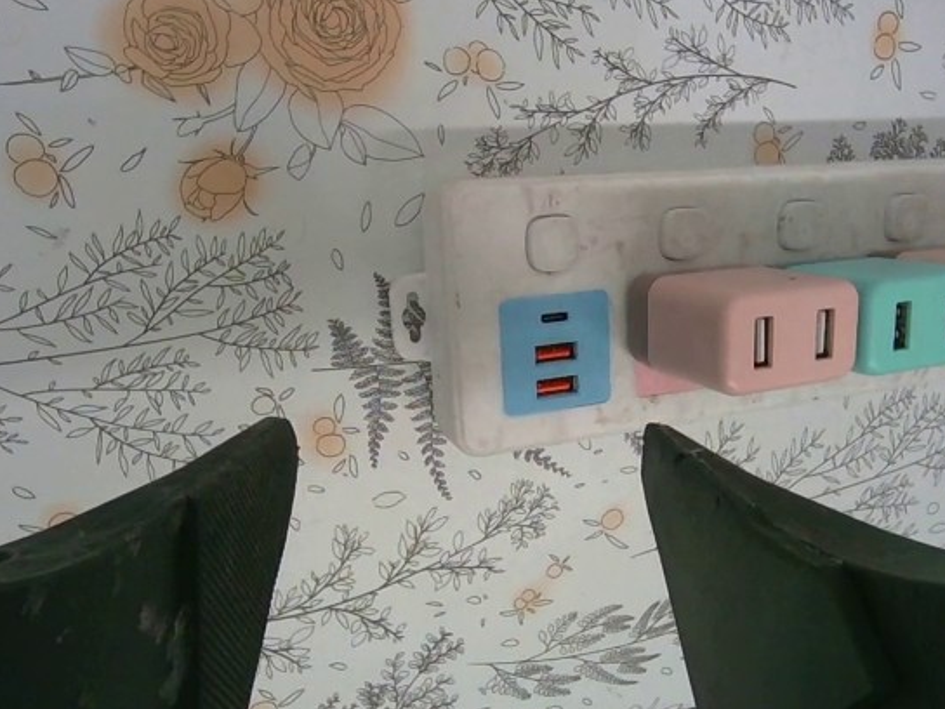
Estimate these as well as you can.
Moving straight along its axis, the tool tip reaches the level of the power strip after 62 mm.
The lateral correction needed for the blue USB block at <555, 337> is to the right.
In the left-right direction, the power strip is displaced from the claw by 10 mm right.
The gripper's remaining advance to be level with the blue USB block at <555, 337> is 46 mm.
